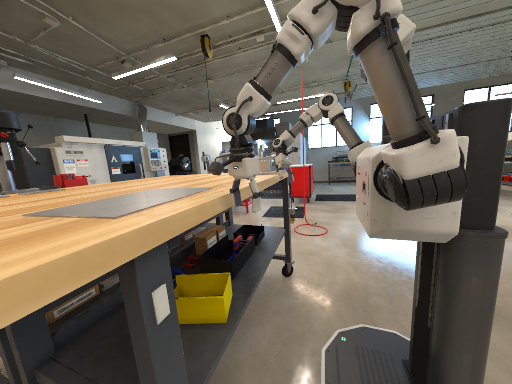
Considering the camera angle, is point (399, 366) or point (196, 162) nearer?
point (399, 366)

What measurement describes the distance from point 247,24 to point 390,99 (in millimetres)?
2747

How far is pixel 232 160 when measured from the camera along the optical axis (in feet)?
1.463

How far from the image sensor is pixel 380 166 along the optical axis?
1.515 feet

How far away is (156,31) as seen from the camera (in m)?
2.301

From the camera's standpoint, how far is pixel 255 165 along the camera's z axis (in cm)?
47.0

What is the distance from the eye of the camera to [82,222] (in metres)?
0.351

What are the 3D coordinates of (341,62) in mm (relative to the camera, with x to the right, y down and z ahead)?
(1555, -2356, 3372)

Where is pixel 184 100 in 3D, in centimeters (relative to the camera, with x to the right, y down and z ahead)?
(-183.5, -234.8, 475.7)

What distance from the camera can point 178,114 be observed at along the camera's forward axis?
19.194ft

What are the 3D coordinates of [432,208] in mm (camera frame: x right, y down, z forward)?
(421, 39, 442)

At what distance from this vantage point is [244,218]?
12.655 ft

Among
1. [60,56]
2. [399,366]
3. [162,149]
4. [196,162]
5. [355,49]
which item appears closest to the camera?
[355,49]

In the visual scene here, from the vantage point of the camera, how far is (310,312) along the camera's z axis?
4.569 feet

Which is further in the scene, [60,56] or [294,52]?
[60,56]

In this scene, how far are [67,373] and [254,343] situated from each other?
3.009 ft

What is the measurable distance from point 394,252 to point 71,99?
18.981 feet

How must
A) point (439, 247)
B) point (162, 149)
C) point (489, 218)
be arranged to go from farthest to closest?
point (162, 149) > point (439, 247) > point (489, 218)

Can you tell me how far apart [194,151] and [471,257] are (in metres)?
7.385

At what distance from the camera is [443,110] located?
659.2cm

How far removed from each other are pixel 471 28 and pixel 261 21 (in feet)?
9.815

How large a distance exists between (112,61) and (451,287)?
418.8 cm

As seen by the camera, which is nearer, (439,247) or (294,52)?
(294,52)
